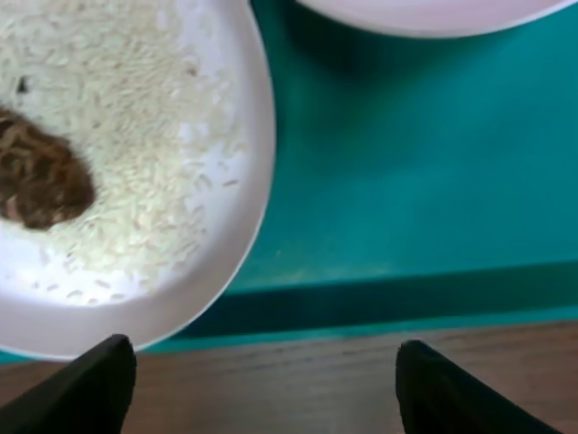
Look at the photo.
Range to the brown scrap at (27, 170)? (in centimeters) approx. 11.9 centimeters
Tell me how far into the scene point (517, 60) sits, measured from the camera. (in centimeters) approx. 12.5 centimeters
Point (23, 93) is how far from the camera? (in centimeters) approx. 12.4 centimeters
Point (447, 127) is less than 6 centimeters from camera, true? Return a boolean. false
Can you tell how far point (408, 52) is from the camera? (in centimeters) approx. 12.7 centimeters
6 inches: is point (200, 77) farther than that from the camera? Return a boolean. false
